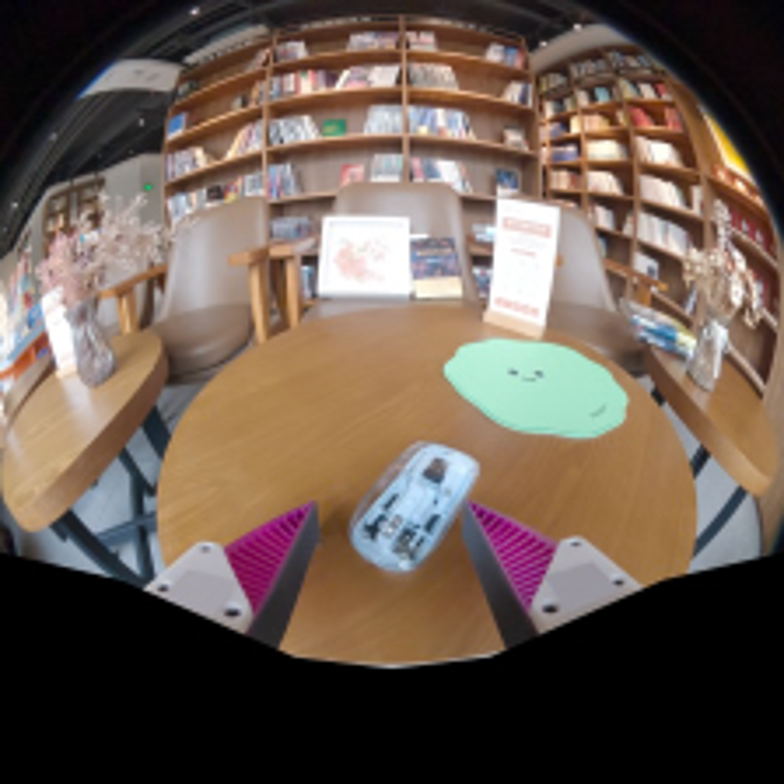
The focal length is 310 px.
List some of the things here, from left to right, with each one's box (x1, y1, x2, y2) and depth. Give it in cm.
- brown leather chair: [108, 196, 270, 385]; 90.1 cm
- brown leather chair: [304, 182, 480, 318]; 94.9 cm
- white framed picture: [318, 214, 413, 298]; 92.6 cm
- book: [340, 164, 364, 186]; 167.6 cm
- book: [410, 234, 462, 298]; 92.4 cm
- green mouse pad: [444, 340, 626, 438]; 33.9 cm
- book: [472, 266, 494, 301]; 191.0 cm
- white sign stand: [483, 200, 560, 340]; 46.1 cm
- book: [497, 168, 522, 196]; 161.8 cm
- brown leather chair: [546, 203, 644, 378]; 99.7 cm

